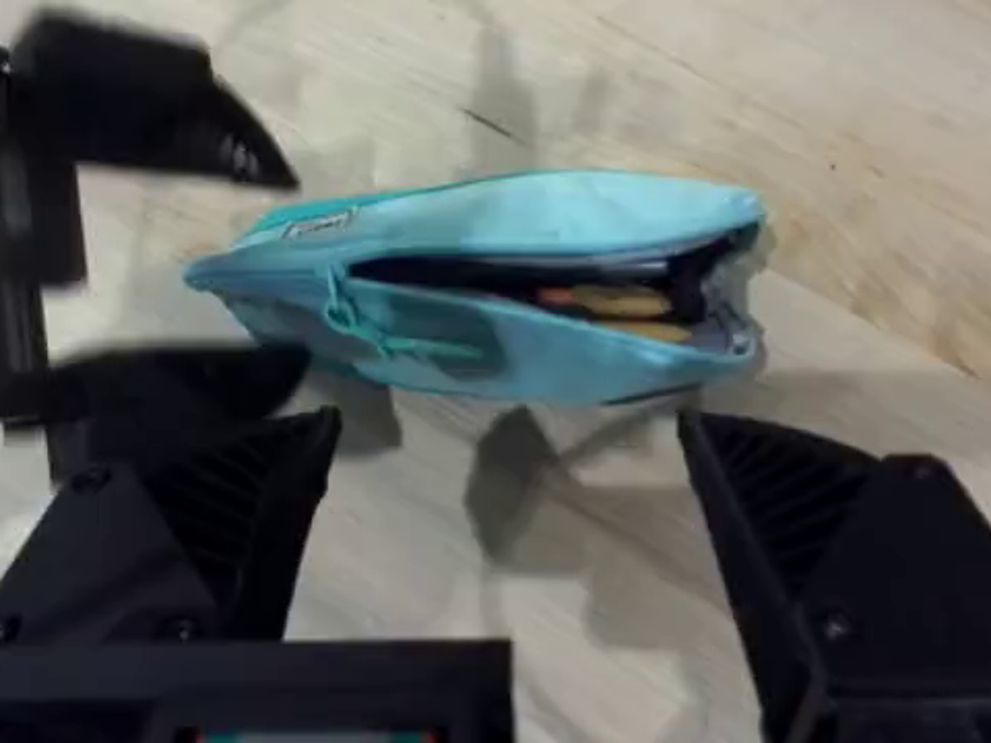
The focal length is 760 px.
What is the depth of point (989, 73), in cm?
30.9
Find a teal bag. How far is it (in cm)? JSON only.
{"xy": [436, 339], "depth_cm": 27.8}
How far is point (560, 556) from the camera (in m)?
0.341
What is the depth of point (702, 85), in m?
0.335
